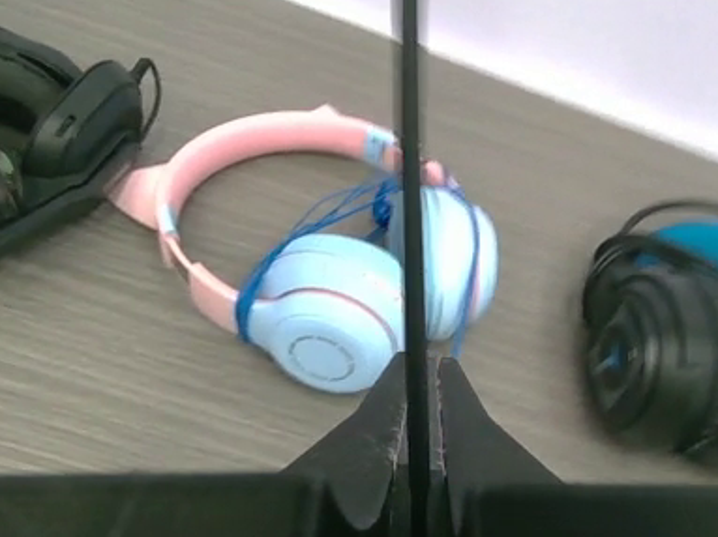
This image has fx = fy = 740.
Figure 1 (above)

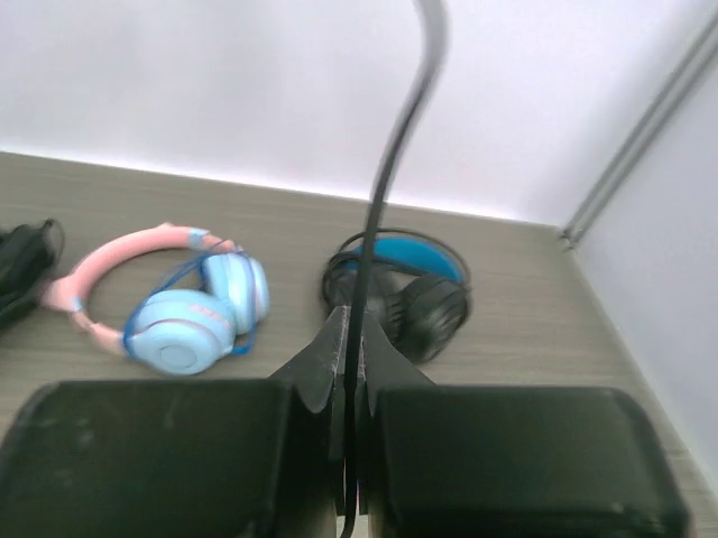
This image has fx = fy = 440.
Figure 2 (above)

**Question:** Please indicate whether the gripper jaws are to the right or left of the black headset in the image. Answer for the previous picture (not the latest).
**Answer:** Right

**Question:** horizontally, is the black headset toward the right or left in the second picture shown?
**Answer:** Left

